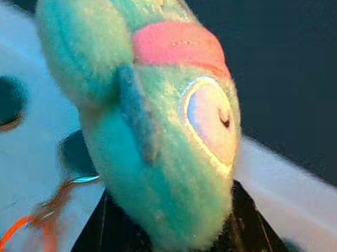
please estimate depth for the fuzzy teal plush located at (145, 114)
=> Approx. 2.5 in
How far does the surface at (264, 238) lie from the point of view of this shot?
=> Approx. 2.9 in
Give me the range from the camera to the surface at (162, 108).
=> Approx. 2.6 in
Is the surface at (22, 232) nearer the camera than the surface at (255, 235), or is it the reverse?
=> The surface at (255, 235)
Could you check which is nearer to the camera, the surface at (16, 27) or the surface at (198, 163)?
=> The surface at (198, 163)
